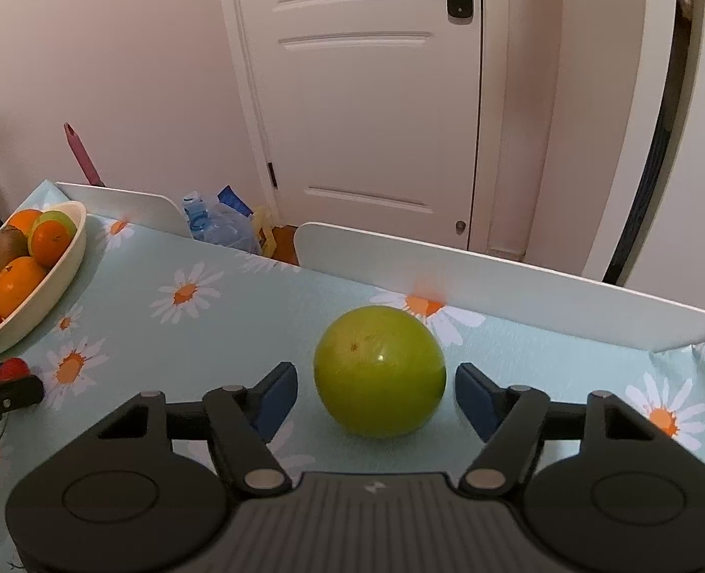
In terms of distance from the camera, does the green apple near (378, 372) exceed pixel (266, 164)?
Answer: No.
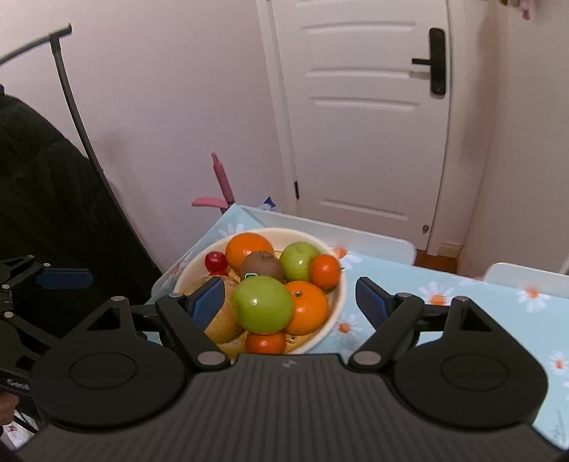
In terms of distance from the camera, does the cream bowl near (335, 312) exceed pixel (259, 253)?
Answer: No.
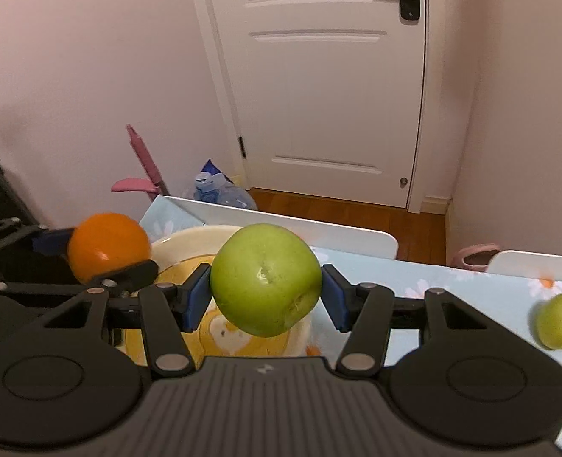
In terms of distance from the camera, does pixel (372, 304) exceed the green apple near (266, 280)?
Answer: No.
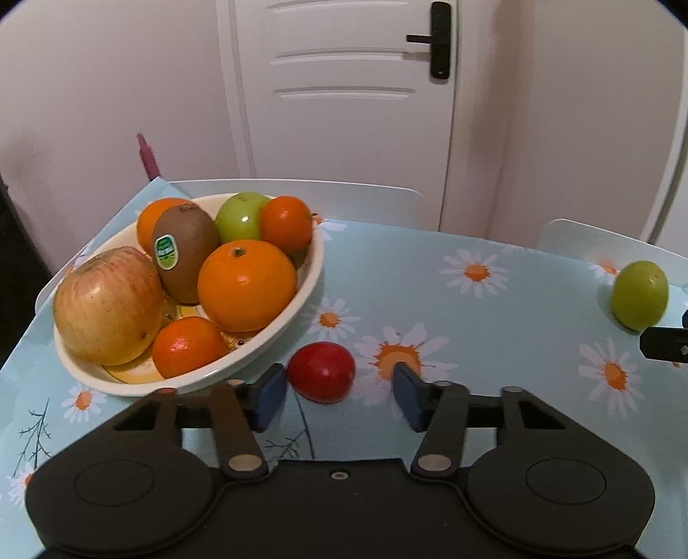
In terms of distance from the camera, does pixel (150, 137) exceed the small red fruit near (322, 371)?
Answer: Yes.
